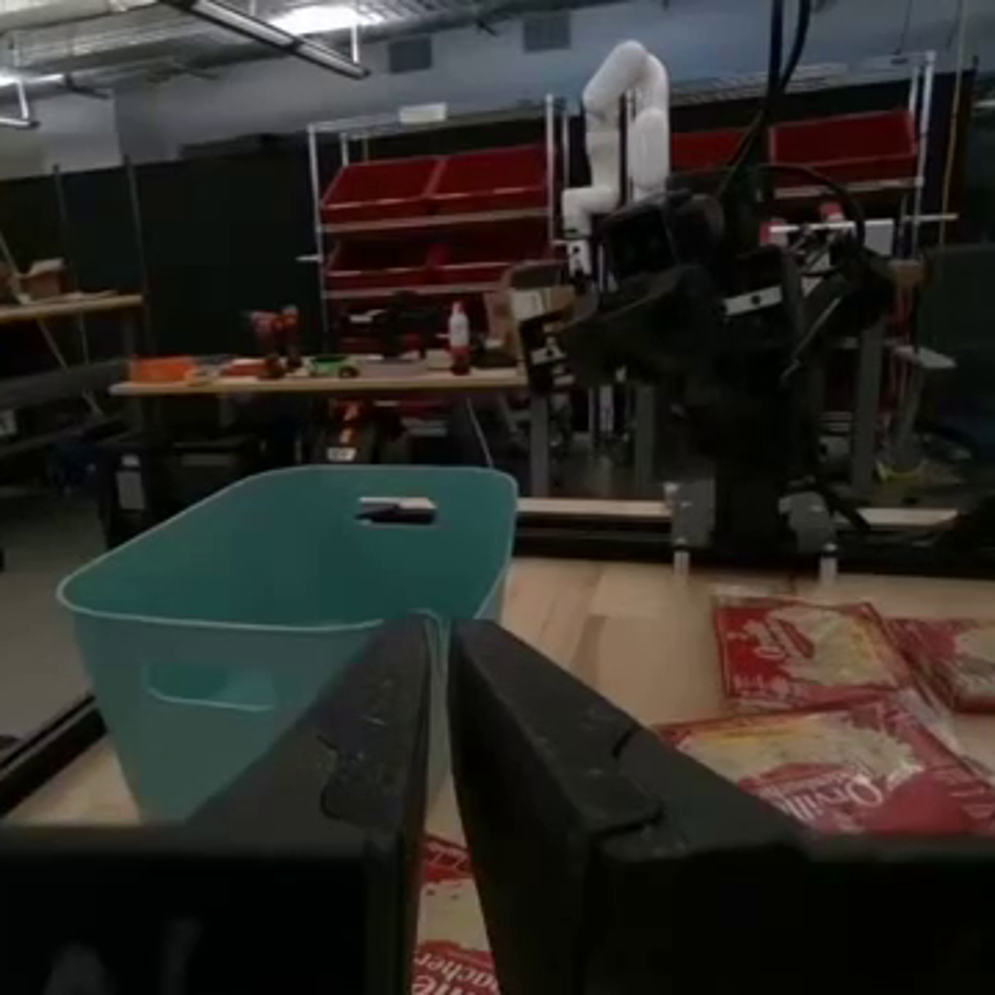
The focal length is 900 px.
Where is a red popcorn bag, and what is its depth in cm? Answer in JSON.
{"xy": [808, 653], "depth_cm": 53.7}
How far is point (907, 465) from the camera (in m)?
2.962
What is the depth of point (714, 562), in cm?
72.3
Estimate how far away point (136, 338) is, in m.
4.491
